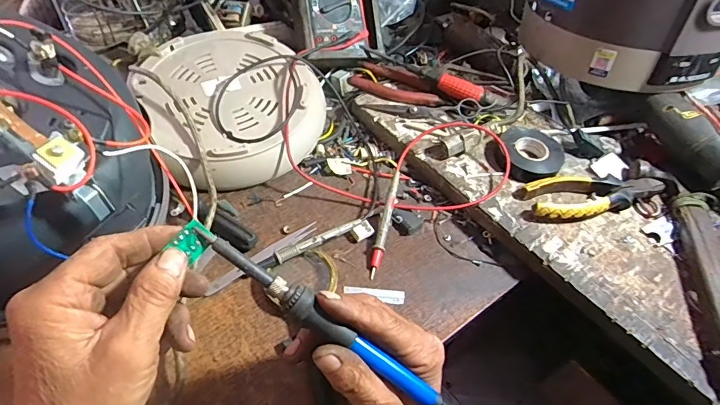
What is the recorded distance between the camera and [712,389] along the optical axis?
0.360 metres

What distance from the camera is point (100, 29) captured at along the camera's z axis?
58.6 cm

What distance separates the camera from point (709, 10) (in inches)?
17.56

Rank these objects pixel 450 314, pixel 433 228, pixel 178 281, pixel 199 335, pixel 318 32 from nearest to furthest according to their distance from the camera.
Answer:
pixel 178 281 < pixel 199 335 < pixel 450 314 < pixel 433 228 < pixel 318 32

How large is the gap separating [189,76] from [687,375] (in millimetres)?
566

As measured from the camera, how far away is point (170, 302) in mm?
244

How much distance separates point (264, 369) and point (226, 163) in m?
0.204

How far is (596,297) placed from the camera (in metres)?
0.404

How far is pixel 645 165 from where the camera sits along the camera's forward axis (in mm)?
498

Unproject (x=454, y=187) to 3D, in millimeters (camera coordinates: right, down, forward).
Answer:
(103, -16, 478)

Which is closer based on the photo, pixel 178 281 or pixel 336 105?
pixel 178 281

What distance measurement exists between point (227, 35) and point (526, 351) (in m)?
1.013

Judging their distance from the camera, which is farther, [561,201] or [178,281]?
[561,201]

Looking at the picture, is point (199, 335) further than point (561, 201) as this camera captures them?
No

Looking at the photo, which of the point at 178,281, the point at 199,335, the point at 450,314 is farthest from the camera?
the point at 450,314

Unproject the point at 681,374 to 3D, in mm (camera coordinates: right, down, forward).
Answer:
(268, 144, 367)

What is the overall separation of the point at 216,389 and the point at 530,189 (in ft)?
1.161

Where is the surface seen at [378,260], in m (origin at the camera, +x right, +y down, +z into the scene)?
(0.018, 0.058, 0.432)

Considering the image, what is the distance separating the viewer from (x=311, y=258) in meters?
0.421

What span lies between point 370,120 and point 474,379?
3.125 feet

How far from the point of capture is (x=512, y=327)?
1.120 metres

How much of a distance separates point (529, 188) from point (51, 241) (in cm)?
41.7

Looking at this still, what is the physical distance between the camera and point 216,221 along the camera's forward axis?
0.419 meters
